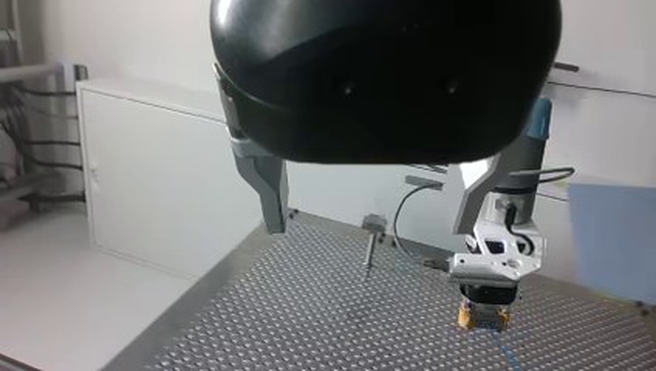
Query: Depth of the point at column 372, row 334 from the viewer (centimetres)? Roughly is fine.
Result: 74
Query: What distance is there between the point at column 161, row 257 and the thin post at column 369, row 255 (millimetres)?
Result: 1300
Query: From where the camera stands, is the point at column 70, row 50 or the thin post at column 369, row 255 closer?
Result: thin post at column 369, row 255
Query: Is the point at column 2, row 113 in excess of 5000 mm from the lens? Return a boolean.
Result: false
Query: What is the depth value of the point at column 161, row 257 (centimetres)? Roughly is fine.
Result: 195
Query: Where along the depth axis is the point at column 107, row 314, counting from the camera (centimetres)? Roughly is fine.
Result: 171
